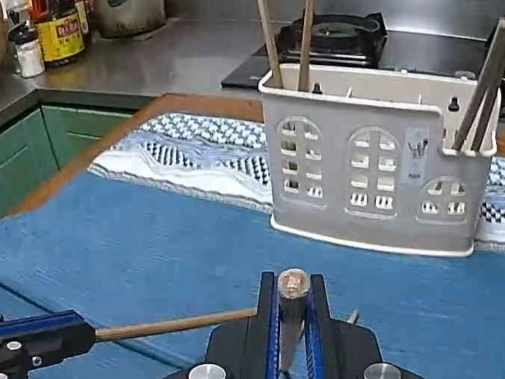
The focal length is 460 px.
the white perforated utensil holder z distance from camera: 37 cm
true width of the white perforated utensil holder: 19 cm
